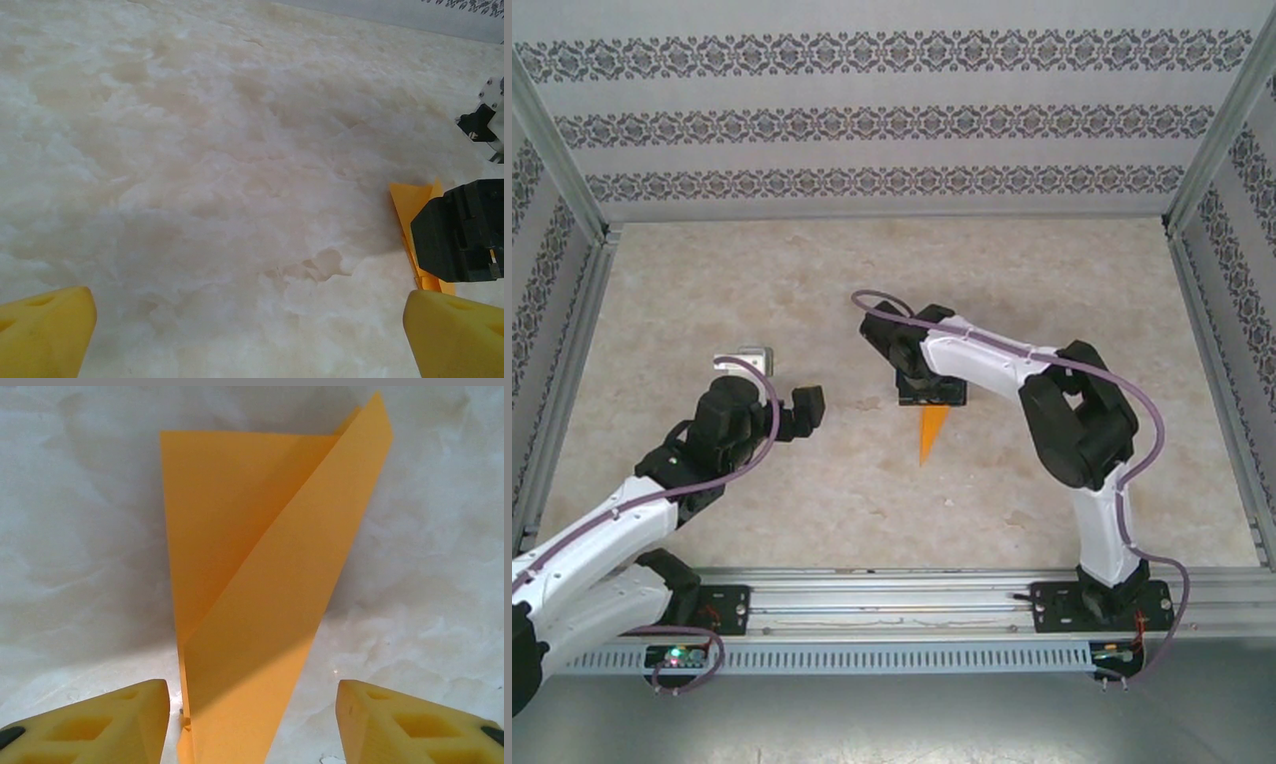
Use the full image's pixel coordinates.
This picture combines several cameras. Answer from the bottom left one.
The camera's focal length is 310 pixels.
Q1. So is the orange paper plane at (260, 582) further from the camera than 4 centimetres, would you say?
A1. yes

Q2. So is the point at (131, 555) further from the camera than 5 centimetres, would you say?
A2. yes

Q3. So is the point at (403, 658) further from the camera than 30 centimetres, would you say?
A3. no

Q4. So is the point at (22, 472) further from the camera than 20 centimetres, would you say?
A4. no

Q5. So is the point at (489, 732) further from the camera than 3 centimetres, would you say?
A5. yes

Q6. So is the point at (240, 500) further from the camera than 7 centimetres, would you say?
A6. yes

